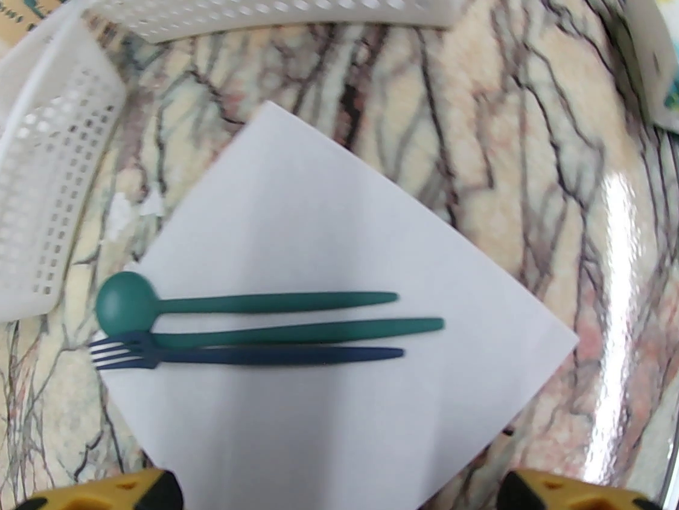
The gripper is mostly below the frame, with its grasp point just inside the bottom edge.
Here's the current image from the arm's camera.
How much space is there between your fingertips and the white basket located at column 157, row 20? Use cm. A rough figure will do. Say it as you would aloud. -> Thirty-two centimetres
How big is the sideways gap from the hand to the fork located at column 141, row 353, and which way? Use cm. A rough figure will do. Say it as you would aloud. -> Left ten centimetres
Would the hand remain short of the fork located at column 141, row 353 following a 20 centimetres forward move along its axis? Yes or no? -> No
